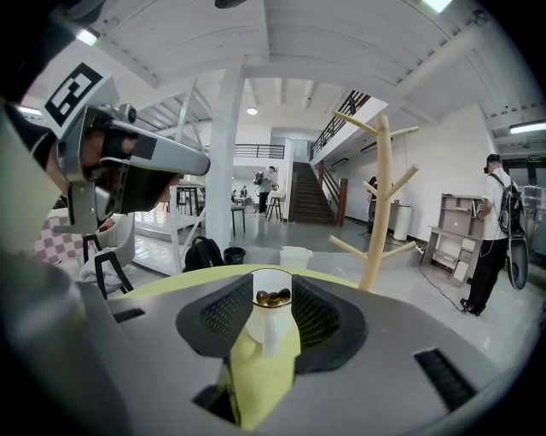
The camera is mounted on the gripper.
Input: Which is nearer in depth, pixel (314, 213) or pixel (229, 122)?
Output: Pixel (229, 122)
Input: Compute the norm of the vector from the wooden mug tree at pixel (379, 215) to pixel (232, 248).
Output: 1.66 metres
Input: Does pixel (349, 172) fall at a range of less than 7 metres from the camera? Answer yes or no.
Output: Yes
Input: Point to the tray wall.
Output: No tray wall in this image
